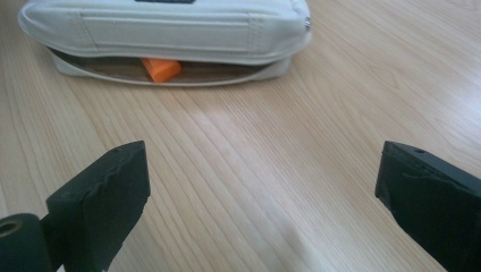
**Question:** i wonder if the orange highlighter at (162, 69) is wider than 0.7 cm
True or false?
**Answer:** True

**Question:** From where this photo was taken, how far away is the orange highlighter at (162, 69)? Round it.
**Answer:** 8 in

